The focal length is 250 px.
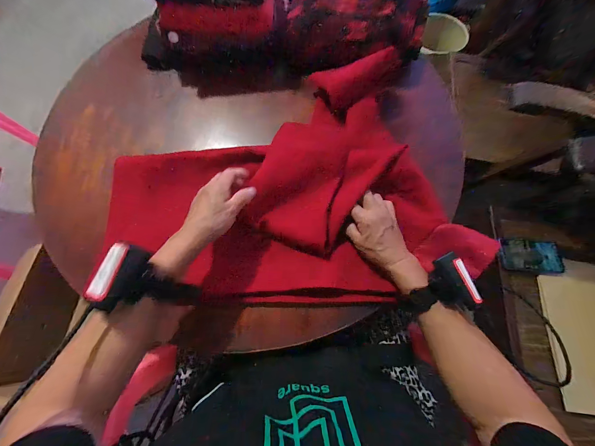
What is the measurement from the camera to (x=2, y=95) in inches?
57.26

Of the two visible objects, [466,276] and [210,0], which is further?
[210,0]

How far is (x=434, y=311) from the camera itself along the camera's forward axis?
1.059 feet

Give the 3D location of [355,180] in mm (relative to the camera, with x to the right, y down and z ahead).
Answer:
(95, -70, 417)

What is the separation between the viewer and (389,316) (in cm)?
43.5

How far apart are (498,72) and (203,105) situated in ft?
2.972

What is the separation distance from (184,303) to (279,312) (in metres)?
0.137

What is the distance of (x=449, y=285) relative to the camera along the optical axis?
32.0 centimetres

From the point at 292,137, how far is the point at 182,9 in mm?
323

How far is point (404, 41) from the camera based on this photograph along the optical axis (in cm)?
49.2

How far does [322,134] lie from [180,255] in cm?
30.8

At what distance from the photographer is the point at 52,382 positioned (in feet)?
0.771

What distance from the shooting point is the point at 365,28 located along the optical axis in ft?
1.556

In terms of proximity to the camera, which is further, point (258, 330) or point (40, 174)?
point (40, 174)

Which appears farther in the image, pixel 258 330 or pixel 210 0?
pixel 210 0

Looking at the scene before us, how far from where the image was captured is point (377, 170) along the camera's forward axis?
1.352ft

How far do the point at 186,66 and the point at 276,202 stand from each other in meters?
0.367

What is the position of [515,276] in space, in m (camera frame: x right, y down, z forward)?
(0.510, 0.125, 0.592)

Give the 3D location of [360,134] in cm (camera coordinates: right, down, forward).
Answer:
(11.2, -15.7, 45.0)

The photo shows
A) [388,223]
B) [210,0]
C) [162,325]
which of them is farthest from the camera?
[210,0]

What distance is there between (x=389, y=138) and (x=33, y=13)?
2.213 metres

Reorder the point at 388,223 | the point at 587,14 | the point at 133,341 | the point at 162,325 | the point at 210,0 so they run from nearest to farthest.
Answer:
the point at 133,341 < the point at 162,325 < the point at 388,223 < the point at 210,0 < the point at 587,14

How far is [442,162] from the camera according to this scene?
1.471 feet
